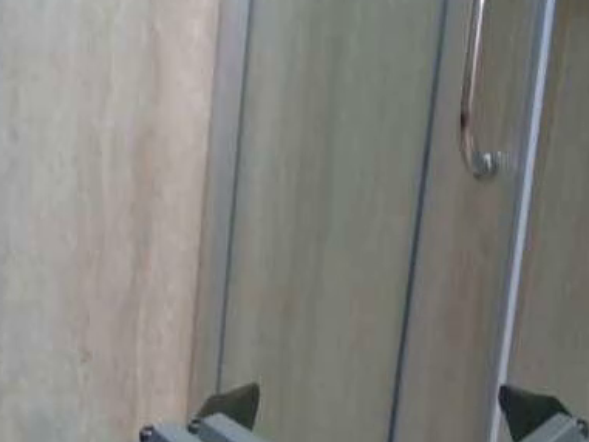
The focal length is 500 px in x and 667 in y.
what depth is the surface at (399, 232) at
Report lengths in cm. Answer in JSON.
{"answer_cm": 44.8}
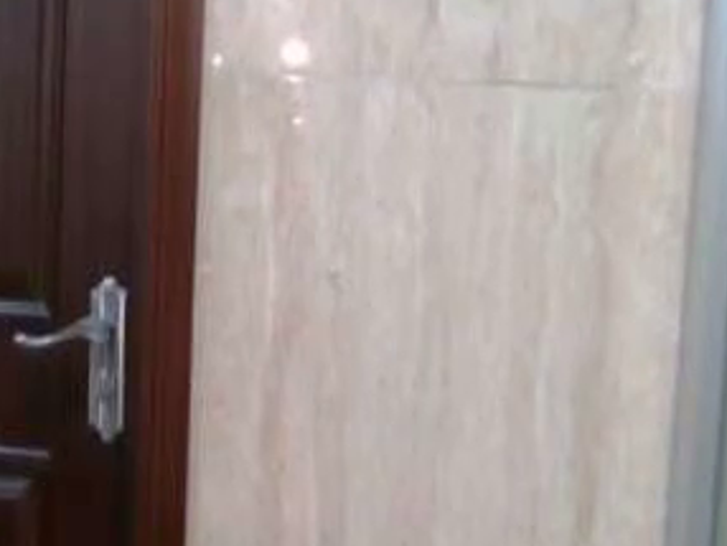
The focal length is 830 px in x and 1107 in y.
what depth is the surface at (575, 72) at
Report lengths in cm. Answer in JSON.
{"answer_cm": 91.0}
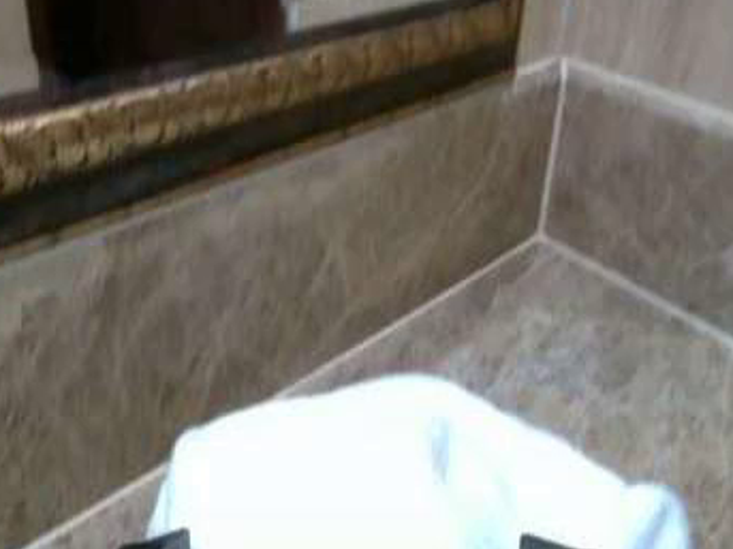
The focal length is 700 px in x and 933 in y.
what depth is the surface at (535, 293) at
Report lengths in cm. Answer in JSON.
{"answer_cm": 57.4}
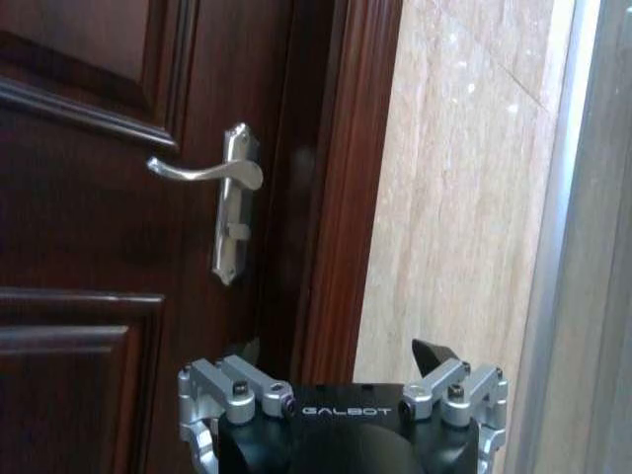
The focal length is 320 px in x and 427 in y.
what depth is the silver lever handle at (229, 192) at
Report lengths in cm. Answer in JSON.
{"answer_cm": 39.2}
